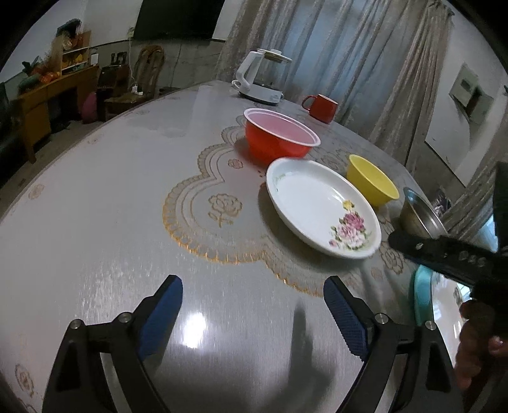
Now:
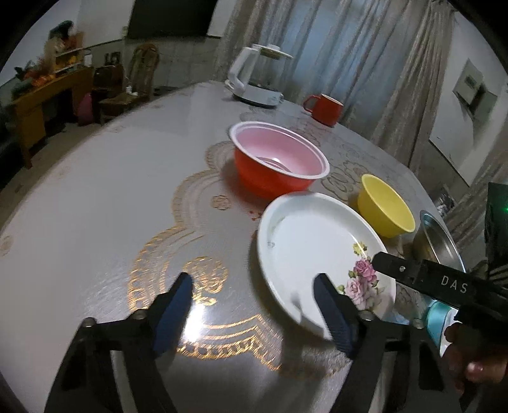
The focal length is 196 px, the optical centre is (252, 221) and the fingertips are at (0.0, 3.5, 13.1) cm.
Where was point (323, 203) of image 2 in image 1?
[316, 168]
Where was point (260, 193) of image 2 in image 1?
[265, 159]
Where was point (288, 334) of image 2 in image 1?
[295, 252]
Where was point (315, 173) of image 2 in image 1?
[308, 143]
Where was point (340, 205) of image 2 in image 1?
[331, 171]
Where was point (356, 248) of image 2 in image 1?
[345, 205]
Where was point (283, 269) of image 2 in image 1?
[287, 207]
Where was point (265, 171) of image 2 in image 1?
[269, 137]
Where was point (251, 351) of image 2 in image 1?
[263, 260]
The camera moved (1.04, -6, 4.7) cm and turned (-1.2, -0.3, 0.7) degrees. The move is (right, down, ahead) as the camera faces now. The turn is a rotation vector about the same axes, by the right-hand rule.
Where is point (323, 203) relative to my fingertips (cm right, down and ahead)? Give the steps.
In image 1: (316, 168)
Lens distortion: too large to triangulate
Estimated depth ≈ 20.6 cm
Right of the camera ≈ 7.8 cm
Down from the camera ≈ -2.0 cm
From the fingertips = (right, down, depth) − fingertips = (7.8, -2.0, 20.6) − (0.0, 3.5, 13.1) = (7.8, -5.5, 7.5) cm
Is that point where the fingertips would close? no
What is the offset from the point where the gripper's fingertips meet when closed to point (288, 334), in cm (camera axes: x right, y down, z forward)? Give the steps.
In image 1: (295, 252)
Lens distortion: too large to triangulate
Estimated depth ≈ 12.8 cm
Right of the camera ≈ 2.7 cm
Down from the camera ≈ 8.5 cm
From the fingertips = (right, down, depth) − fingertips = (2.7, 8.5, 12.8) − (0.0, 3.5, 13.1) = (2.7, 5.0, -0.3) cm
Is that point where the fingertips would close? no
